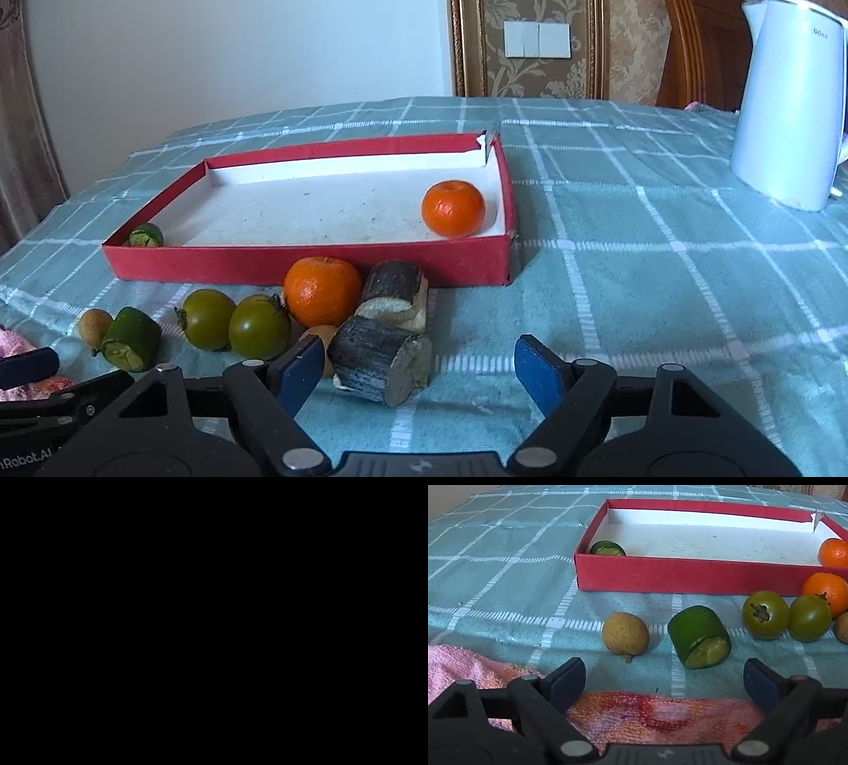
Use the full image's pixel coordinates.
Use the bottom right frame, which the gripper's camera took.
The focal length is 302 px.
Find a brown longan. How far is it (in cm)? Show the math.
Pixel: (625, 632)
Opposite edges: (602, 625), (648, 644)
Size in pixels = sqrt((648 - 602)^2 + (644 - 625)^2) = 50 px
Physical size ≈ 3.1 cm
Distance from the camera = focal length * physical size / size in pixels = 302 * 3.1 / 50 = 18.7 cm
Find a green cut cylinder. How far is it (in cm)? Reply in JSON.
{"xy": [700, 642], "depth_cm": 16.3}
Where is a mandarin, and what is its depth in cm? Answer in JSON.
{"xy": [836, 552], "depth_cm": 29.4}
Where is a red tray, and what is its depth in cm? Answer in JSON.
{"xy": [713, 580], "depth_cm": 24.4}
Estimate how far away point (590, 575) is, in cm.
24.0
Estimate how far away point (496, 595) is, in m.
0.234
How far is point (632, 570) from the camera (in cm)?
23.7
